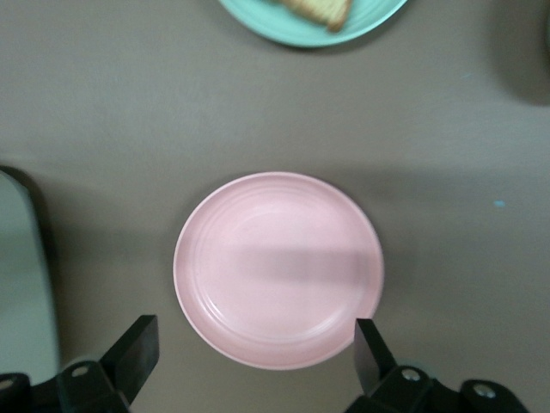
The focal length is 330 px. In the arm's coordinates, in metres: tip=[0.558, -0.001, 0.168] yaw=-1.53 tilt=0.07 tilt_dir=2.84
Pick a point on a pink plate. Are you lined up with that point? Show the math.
Pink plate: pixel (278, 268)
Going straight down, the gripper lands at: (271, 245)
Offset right in the image ≈ 0.006 m
Offset up in the image ≈ -0.023 m
Image right, in the arm's axes = (cos(yaw), sin(yaw)) = (cos(-1.53), sin(-1.53)) = (0.041, -0.999)
Image up, in the arm's axes = (-sin(yaw), cos(yaw)) = (0.999, 0.041)
Move = offset right · image right + offset up · image up = 0.006 · (0.041, -0.999) + (-0.023) · (0.999, 0.041) = (-0.023, -0.007) m
Target = tip + move = (0.558, -0.001) + (-0.023, -0.007) = (0.535, -0.008) m
Length of the move = √((-0.023)² + (-0.007)²) = 0.024 m
Lined up (within 0.02 m)? 0.024 ≥ 0.02, so no
